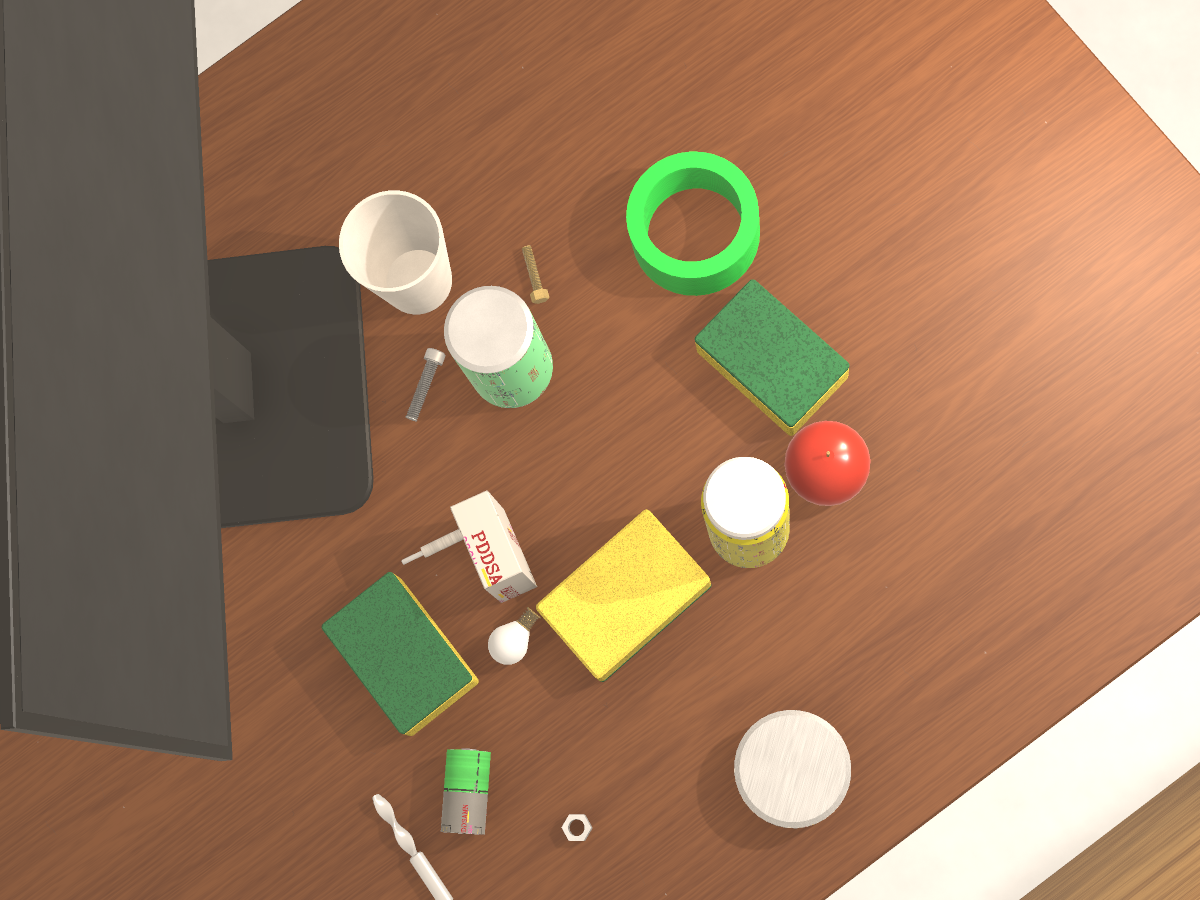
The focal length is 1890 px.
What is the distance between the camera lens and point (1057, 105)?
1495 millimetres

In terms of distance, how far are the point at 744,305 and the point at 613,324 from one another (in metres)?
0.11

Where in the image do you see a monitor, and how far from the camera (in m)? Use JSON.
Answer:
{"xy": [144, 384], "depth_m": 1.202}

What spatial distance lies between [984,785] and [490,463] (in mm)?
984

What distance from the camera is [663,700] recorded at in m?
1.43

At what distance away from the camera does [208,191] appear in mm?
1553

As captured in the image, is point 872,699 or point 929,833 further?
point 929,833

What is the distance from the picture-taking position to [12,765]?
1472 millimetres

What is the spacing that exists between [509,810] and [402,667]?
0.14 meters

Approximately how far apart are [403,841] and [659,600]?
265 millimetres

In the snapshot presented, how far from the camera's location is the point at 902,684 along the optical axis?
1416 millimetres

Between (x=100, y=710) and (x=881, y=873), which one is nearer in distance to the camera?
(x=100, y=710)

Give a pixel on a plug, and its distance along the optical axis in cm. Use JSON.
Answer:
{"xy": [436, 546], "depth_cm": 146.4}

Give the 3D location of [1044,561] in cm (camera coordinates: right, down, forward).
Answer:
(33.4, 8.4, 142.4)

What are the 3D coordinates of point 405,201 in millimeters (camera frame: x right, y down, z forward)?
(-147, -188, 1434)

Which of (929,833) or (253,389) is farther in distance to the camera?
(929,833)

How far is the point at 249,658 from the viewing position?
147.0 centimetres

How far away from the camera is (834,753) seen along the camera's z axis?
1377 mm

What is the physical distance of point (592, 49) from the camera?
1544 mm
